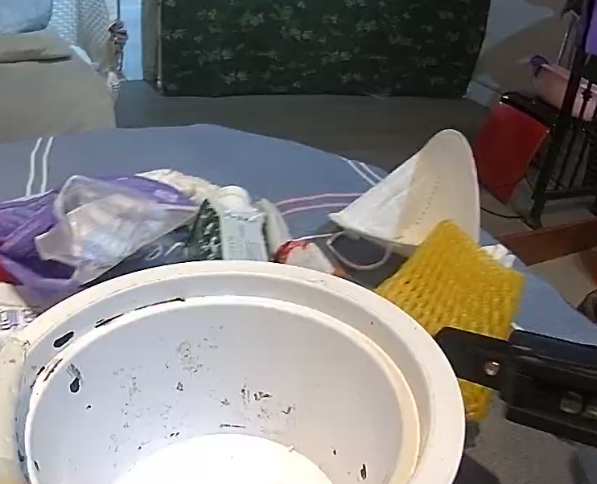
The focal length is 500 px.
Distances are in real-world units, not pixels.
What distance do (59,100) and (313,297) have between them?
1.231 metres

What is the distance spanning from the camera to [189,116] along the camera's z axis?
1.914 meters

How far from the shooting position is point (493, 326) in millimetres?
204

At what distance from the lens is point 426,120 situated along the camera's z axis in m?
2.269

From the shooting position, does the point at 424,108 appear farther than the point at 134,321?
Yes

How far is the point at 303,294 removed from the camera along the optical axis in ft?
0.352

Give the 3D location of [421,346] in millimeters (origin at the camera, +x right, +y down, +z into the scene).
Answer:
(25, 20, 96)

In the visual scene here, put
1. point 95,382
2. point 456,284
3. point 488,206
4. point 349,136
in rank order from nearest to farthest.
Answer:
1. point 95,382
2. point 456,284
3. point 488,206
4. point 349,136

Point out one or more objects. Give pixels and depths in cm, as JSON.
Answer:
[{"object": "purple wrapper", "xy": [48, 235], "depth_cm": 18.8}]

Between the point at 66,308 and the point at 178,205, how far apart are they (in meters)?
0.144

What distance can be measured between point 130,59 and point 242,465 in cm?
250.3

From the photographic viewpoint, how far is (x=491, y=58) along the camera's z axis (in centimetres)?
262.1

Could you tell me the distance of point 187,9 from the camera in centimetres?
191.7

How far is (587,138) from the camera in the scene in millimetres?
1554

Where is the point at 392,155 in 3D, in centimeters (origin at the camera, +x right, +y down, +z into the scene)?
(35.8, -32.6, 183.3)

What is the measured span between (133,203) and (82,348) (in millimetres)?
131

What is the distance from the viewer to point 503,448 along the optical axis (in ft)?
0.699

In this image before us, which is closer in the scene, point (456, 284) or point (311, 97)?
point (456, 284)
